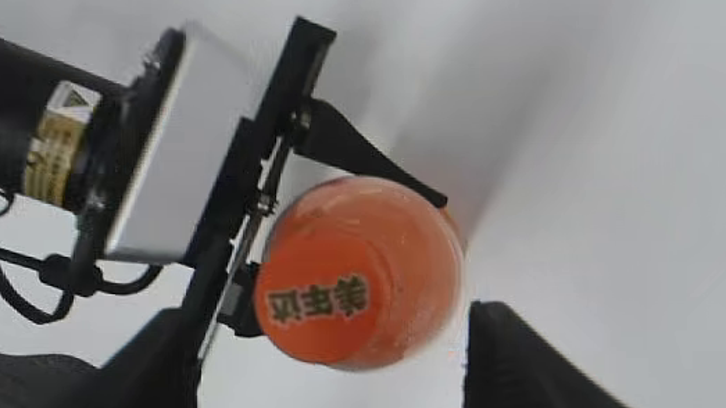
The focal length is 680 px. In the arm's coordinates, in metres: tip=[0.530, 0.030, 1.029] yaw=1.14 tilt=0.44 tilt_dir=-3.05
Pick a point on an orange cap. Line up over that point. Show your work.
Orange cap: pixel (324, 292)
Where the gripper would land: (355, 330)
Gap right in the picture ≈ -0.007 m
Gap up in the picture ≈ 0.008 m
Picture right, in the arm's axes = (cos(yaw), sin(yaw)) = (cos(1.14), sin(1.14)) = (0.418, 0.909)
Picture up, in the arm's axes = (-sin(yaw), cos(yaw)) = (-0.909, 0.418)
Move = gap right · picture right + gap up · picture up = -0.007 · (0.418, 0.909) + 0.008 · (-0.909, 0.418) = (-0.010, -0.003) m
New position = tip + move = (0.530, 0.030) + (-0.010, -0.003) = (0.520, 0.027) m
Distance to move = √((-0.010)² + (-0.003)²) = 0.010 m
Lined up before moving (within 0.02 m)? 0.010 < 0.02, so yes
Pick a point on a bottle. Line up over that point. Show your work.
Bottle: pixel (363, 261)
Where the gripper would land: (355, 330)
Gap right in the picture ≈ 0.000 m
Gap up in the picture ≈ 0.014 m
Picture right, in the arm's axes = (cos(yaw), sin(yaw)) = (cos(1.14), sin(1.14)) = (0.418, 0.909)
Picture up, in the arm's axes = (-sin(yaw), cos(yaw)) = (-0.909, 0.418)
Move = gap right · picture right + gap up · picture up = 0.000 · (0.418, 0.909) + 0.014 · (-0.909, 0.418) = (-0.013, 0.006) m
New position = tip + move = (0.530, 0.030) + (-0.013, 0.006) = (0.517, 0.036) m
Distance to move = √((-0.013)² + 0.006²) = 0.014 m
Lined up before moving (within 0.02 m)? 0.014 < 0.02, so yes
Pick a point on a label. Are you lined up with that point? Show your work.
Label: pixel (74, 102)
Where the gripper would land: (355, 330)
Gap right in the picture ≈ -0.121 m
Gap up in the picture ≈ 0.061 m
Picture right, in the arm's axes = (cos(yaw), sin(yaw)) = (cos(1.14), sin(1.14)) = (0.418, 0.909)
Picture up, in the arm's axes = (-sin(yaw), cos(yaw)) = (-0.909, 0.418)
Move = gap right · picture right + gap up · picture up = -0.121 · (0.418, 0.909) + 0.061 · (-0.909, 0.418) = (-0.106, -0.084) m
New position = tip + move = (0.530, 0.030) + (-0.106, -0.084) = (0.424, -0.054) m
Distance to move = √((-0.106)² + (-0.084)²) = 0.135 m
Lined up (within 0.02 m)? 0.135 ≥ 0.02, so no
